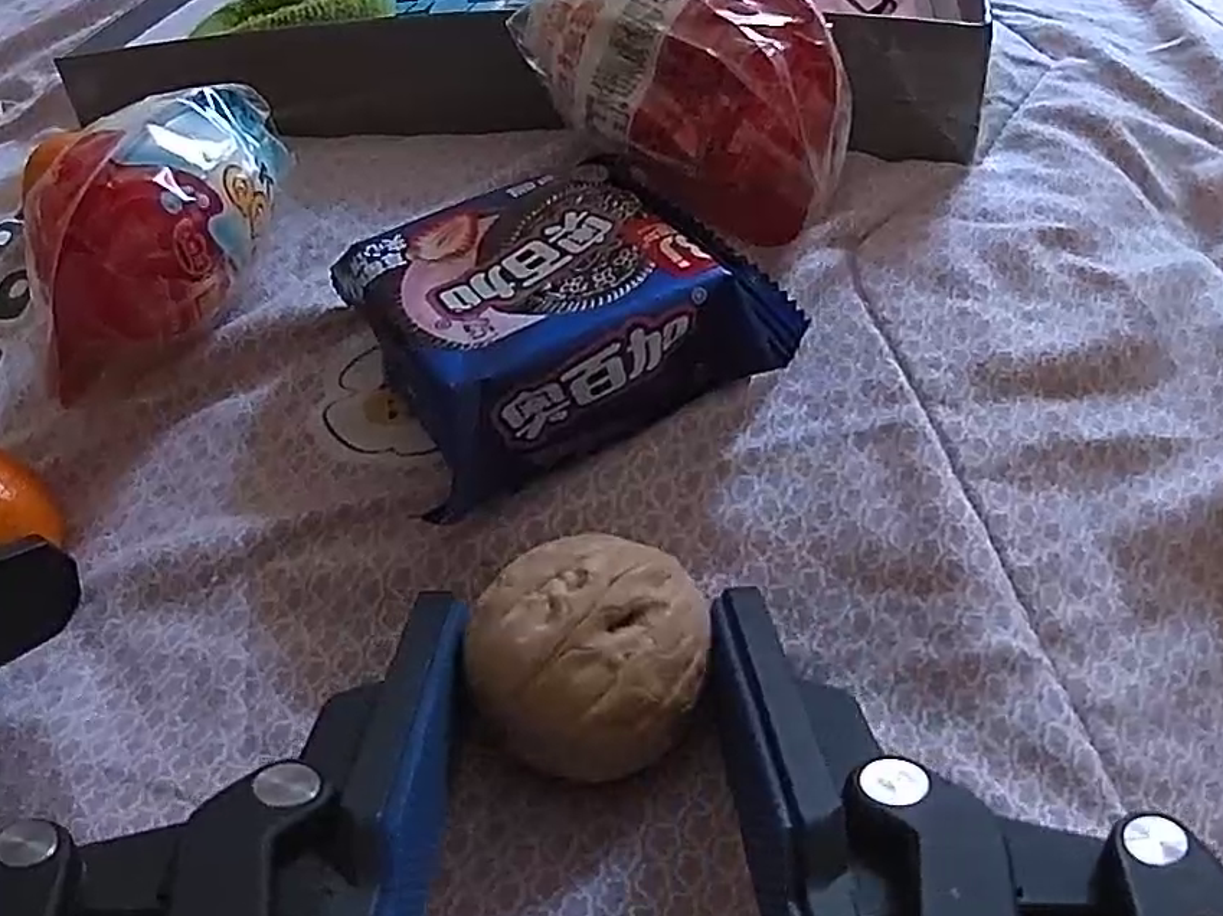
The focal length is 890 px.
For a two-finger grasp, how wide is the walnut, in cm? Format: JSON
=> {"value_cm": 3.0}
